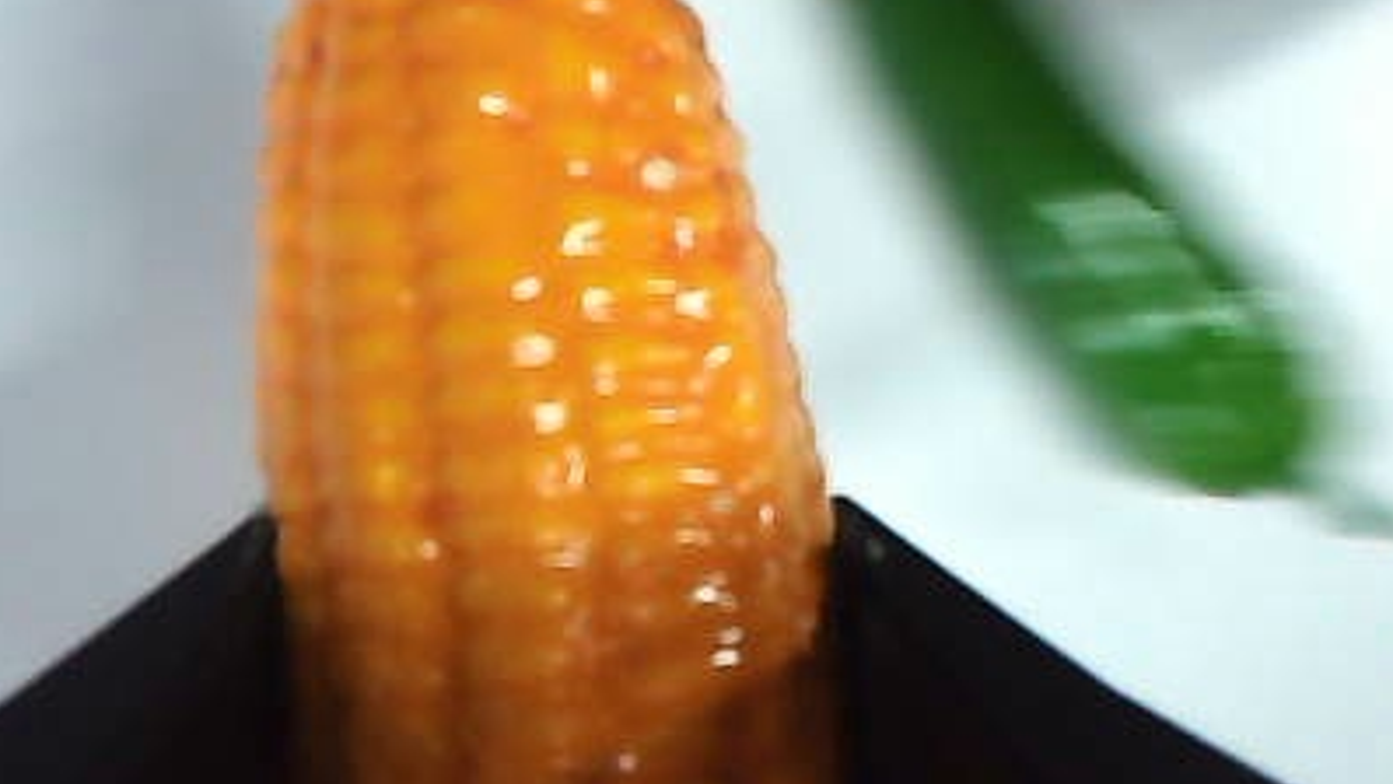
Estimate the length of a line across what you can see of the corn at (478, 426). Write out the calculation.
True size ≈ 4.0 cm
Edges: (264, 434), (810, 416)
Size in pixels = √((810 − 264)² + (434 − 416)²) = 546 px
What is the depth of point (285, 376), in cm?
11.6
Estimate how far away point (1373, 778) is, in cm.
24.4
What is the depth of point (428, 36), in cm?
11.2
